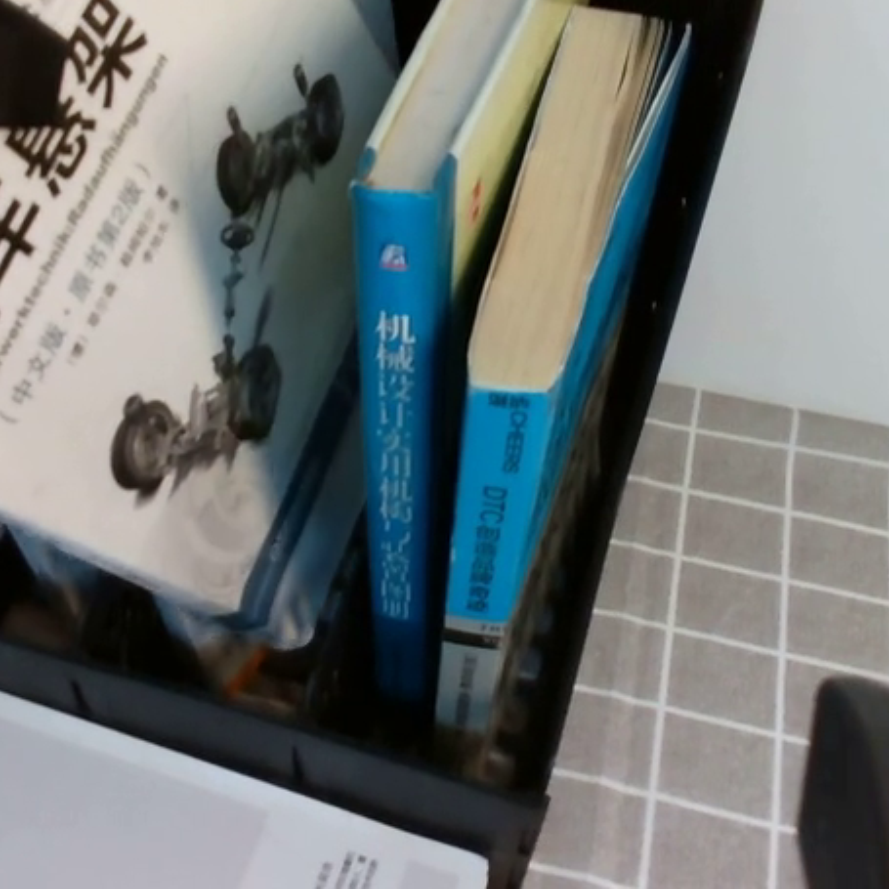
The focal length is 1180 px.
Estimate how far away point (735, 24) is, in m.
0.387
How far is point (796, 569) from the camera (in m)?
0.544
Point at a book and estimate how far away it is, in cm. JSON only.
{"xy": [561, 268], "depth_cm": 31.0}
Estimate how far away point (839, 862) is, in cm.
10.6
